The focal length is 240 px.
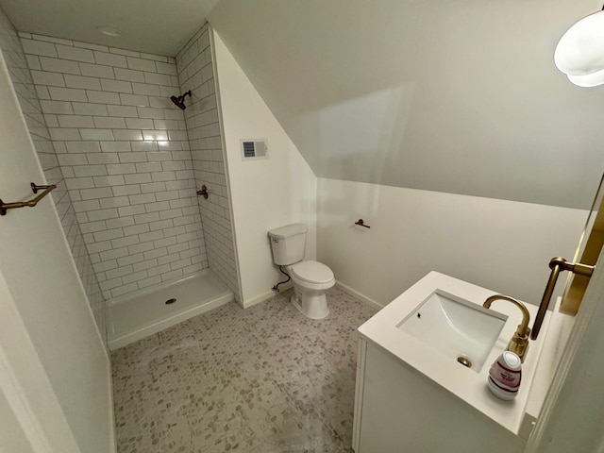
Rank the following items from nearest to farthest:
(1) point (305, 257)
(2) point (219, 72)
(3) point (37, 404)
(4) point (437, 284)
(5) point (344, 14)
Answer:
(3) point (37, 404) < (5) point (344, 14) < (4) point (437, 284) < (2) point (219, 72) < (1) point (305, 257)

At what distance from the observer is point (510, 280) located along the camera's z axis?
1.37m

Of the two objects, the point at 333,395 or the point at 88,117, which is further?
the point at 88,117

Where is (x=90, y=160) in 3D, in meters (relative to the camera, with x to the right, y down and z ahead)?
(-1.67, -0.52, 1.89)

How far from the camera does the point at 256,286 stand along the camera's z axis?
2.22 metres

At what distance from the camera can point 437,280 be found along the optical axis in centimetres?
128

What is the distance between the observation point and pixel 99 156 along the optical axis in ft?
6.31

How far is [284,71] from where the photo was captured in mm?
1474

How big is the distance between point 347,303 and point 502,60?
192 centimetres

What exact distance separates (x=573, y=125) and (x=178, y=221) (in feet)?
8.96

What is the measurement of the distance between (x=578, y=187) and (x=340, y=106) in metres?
1.19

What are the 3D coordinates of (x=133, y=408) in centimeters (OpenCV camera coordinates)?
(-97, 104, 138)

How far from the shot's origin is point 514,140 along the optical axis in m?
1.03

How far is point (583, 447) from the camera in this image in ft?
0.92

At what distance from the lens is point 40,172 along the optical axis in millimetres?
1122

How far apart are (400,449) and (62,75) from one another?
2.93 m

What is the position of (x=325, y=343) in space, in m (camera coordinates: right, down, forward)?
(0.17, 0.87, 1.79)

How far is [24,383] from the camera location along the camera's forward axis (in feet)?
1.67

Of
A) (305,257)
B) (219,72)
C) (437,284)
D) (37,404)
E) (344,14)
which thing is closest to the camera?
(37,404)

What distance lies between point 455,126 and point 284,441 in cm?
175

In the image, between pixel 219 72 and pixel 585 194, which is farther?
pixel 219 72

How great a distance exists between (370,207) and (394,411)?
1.39 meters

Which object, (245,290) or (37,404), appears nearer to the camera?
(37,404)
